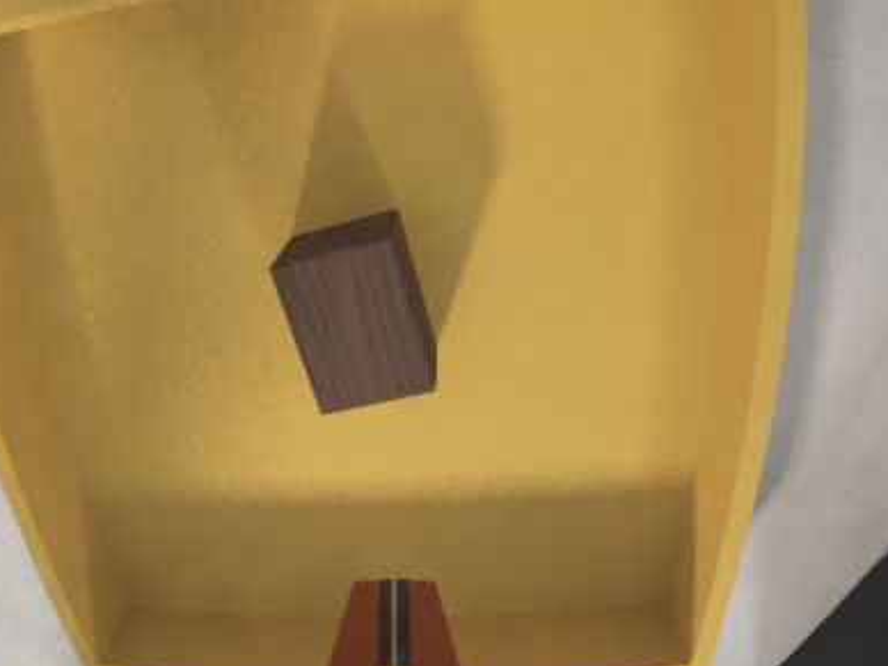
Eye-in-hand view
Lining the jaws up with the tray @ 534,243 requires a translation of 1.4 inches right and 1.7 inches up.
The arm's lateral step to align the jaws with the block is 0.3 inches left.
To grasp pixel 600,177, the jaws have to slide right.
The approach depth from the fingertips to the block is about 2.2 inches.
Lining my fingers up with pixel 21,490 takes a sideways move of 4.4 inches left.
